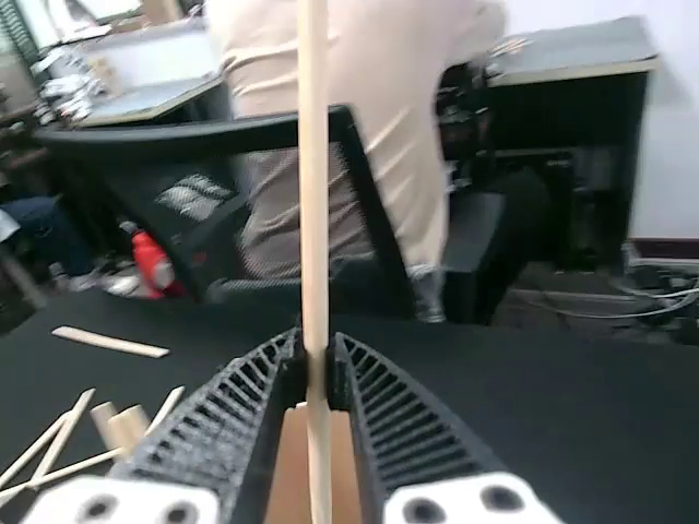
**Question:** Guess how far the spot at (601, 329) is from the lens. Give it in m. Answer in a sentence.
**Answer:** The spot at (601, 329) sits 1.39 m from the camera.

**Question:** What distance separates the spot at (601, 329) from the spot at (147, 153), in m? Answer in a sentence.
**Answer:** The segment joining the spot at (601, 329) and the spot at (147, 153) has a length of 1.28 m.

**Question:** Hey, which is nearer the camera, the spot at (423, 268) or the spot at (579, 127)? Answer in a sentence.
**Answer:** In this photo, of the spot at (423, 268) and the spot at (579, 127), the one closer to the camera is the spot at (423, 268).

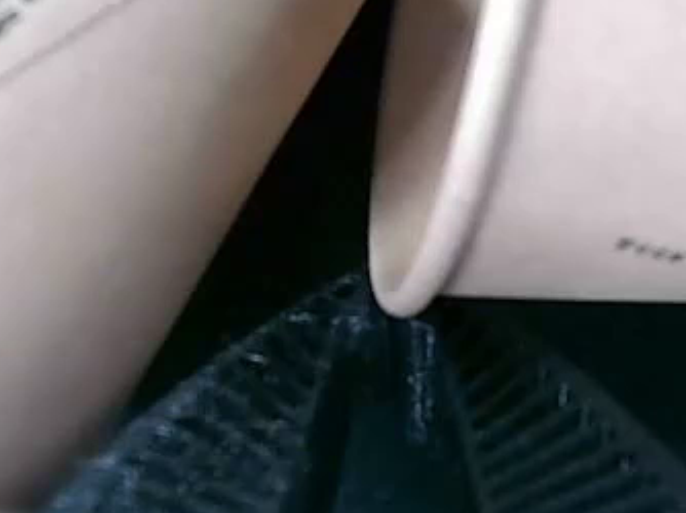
**Question:** Guess how far the spot at (233, 234) is from the lens. Give it in m. Answer in a sentence.
**Answer:** The spot at (233, 234) sits 0.14 m from the camera.

**Question:** What distance separates the spot at (83, 128) from the spot at (237, 232), in m? Answer in a sentence.
**Answer:** The segment joining the spot at (83, 128) and the spot at (237, 232) has a length of 0.06 m.

